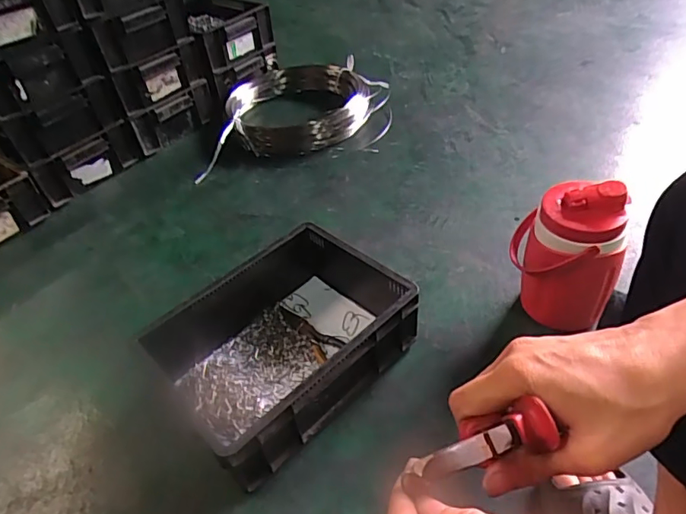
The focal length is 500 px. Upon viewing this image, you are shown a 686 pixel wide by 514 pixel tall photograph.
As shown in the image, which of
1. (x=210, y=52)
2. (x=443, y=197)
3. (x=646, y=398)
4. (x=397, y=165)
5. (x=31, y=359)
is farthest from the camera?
(x=210, y=52)

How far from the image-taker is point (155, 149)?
1.275m

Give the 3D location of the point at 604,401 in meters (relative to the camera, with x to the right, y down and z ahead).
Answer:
(0.123, 0.068, 0.234)

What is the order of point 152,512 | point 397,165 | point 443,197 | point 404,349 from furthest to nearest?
point 397,165, point 443,197, point 404,349, point 152,512

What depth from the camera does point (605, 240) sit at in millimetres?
622

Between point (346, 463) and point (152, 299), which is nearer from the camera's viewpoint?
point (346, 463)

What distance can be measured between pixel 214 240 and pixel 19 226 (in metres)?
0.451

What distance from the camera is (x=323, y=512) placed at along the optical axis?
0.594m

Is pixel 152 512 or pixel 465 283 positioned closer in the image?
pixel 152 512

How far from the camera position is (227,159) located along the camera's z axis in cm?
120.1

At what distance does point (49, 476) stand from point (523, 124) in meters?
1.141

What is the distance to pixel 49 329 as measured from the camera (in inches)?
34.78

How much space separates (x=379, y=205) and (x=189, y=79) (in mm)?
656

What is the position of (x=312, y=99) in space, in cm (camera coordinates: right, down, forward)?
(-8.6, -45.0, 142.0)

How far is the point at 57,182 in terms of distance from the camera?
1.120 meters

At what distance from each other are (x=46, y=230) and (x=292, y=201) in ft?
1.829

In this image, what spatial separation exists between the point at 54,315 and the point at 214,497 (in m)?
0.505

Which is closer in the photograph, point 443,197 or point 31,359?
point 31,359

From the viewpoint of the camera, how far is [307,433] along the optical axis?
0.662 metres

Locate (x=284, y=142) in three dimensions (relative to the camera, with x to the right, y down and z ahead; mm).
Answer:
(-140, -275, 1195)

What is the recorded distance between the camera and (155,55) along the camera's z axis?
1.199m

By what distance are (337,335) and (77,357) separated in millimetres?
432

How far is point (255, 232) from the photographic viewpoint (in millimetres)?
1014
